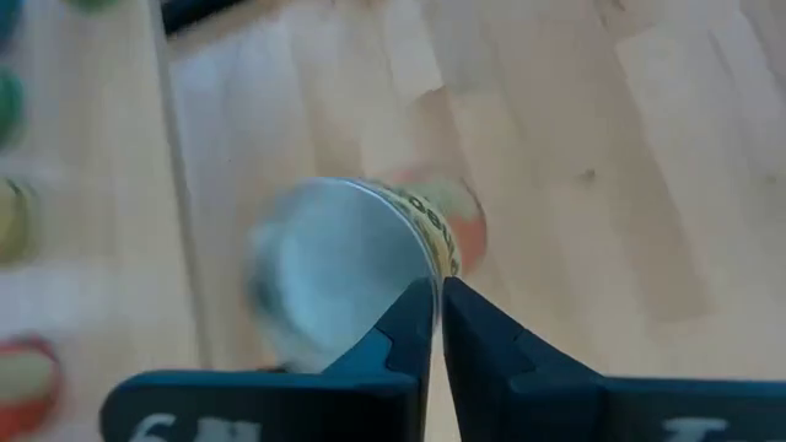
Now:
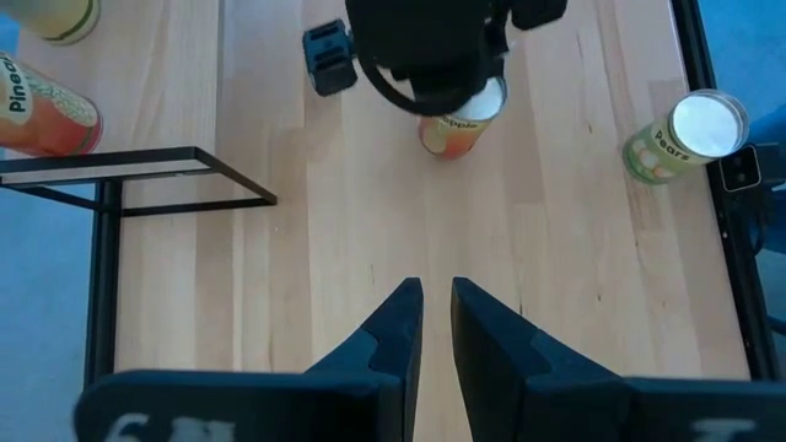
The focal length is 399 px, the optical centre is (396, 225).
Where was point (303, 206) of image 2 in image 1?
hidden
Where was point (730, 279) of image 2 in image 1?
out of view
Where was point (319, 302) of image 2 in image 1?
out of view
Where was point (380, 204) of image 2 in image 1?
hidden
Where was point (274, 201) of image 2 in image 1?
hidden
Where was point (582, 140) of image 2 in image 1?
[761, 199]
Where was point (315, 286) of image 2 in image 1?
out of view
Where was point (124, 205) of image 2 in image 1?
hidden
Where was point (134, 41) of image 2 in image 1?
[84, 246]
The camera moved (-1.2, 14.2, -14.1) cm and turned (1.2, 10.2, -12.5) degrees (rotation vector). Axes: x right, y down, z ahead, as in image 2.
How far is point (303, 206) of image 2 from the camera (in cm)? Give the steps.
In image 1: hidden, so can't triangulate
Depth ≈ 48.4 cm
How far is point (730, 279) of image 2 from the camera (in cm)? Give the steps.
In image 1: out of view, so can't triangulate
Depth ≈ 44.1 cm
